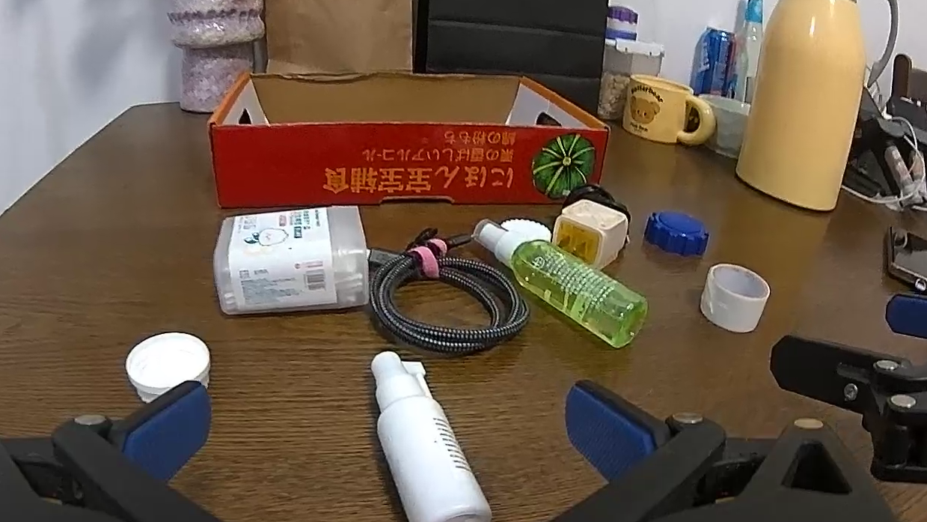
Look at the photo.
### Suppose a gust pushed the white cap @ (161, 361) leftward in the camera's view. Would that bring it nearer to the green bottle @ (610, 310) side to side?
no

### Is the white cap @ (161, 361)'s center x pixel coordinate less than the green bottle @ (610, 310)'s?
yes

